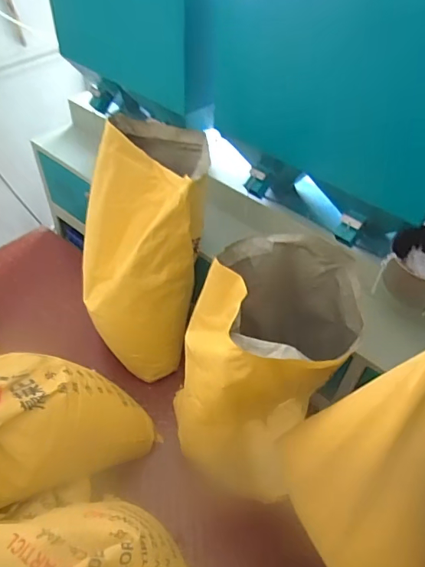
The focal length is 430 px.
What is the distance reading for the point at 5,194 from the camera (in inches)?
73.25

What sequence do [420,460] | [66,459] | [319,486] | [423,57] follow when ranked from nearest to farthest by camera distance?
[420,460] → [319,486] → [66,459] → [423,57]

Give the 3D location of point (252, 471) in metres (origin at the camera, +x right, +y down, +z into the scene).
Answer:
(0.092, 0.441, 0.944)

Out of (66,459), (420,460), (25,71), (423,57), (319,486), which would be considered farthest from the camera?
(25,71)

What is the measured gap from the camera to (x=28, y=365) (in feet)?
3.187

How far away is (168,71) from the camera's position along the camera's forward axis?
4.239 feet

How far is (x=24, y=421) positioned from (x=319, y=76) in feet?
3.393

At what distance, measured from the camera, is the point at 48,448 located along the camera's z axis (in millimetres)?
888

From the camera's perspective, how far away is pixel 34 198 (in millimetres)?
1921

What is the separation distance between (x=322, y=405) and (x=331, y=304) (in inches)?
11.57

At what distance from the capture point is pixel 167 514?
1.103 meters

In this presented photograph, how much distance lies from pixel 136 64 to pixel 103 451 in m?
1.147

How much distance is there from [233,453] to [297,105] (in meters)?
0.867

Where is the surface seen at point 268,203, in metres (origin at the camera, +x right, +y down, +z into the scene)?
(0.163, -0.219, 1.316)

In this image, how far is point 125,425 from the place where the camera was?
1.087 meters

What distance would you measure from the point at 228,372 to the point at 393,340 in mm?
442

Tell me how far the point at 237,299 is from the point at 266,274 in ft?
0.471

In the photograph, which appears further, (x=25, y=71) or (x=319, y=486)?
(x=25, y=71)

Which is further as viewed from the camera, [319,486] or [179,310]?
[179,310]

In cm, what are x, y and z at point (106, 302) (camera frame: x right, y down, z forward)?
(-29.0, 6.3, 117.9)

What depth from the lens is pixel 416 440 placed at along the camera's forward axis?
0.554m

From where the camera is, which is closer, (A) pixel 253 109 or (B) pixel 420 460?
(B) pixel 420 460

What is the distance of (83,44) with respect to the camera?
4.651ft
